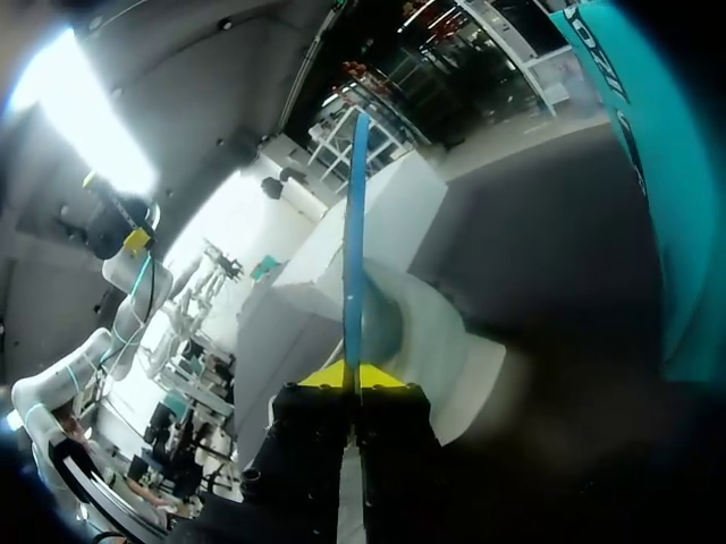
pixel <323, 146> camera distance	426 cm
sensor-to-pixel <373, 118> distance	280 cm
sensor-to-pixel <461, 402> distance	15 cm
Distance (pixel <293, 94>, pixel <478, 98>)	340 cm
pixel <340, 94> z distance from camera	259 cm
